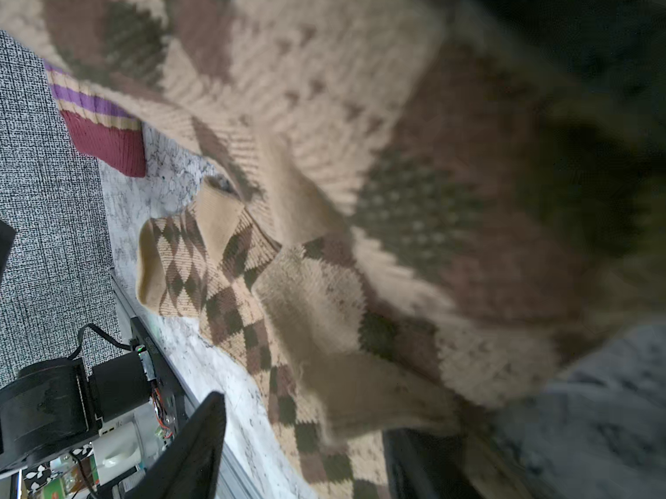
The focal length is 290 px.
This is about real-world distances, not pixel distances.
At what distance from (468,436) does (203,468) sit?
6.9 centimetres

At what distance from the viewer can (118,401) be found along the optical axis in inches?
13.00

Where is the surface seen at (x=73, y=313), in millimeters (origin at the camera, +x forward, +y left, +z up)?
(544, 522, -120)

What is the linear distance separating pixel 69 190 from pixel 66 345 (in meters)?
0.294

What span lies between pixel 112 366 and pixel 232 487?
0.726 feet

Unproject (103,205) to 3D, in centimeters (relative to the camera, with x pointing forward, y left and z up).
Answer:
(52.2, 44.2, 7.9)

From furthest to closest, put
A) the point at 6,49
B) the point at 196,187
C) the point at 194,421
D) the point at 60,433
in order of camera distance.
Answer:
1. the point at 6,49
2. the point at 60,433
3. the point at 196,187
4. the point at 194,421

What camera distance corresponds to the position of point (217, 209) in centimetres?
15.6

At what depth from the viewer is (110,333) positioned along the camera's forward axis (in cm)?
60.4

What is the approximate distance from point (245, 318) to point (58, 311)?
24.28 inches

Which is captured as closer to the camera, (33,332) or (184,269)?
(184,269)

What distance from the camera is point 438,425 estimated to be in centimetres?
8.0

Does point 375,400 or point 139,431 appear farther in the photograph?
point 139,431

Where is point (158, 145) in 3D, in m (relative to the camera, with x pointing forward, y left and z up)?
(0.235, 0.149, 0.082)

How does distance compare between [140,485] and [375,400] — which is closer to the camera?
[140,485]

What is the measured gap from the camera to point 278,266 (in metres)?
0.121

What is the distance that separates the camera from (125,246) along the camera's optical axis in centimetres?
40.6

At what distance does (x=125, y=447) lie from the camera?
0.619 metres

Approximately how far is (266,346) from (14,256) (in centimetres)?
61.6

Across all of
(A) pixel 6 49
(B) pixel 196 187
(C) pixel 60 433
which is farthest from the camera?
(A) pixel 6 49

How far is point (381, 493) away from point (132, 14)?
5.77 inches

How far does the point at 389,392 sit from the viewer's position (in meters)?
0.085

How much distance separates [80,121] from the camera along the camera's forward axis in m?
0.235
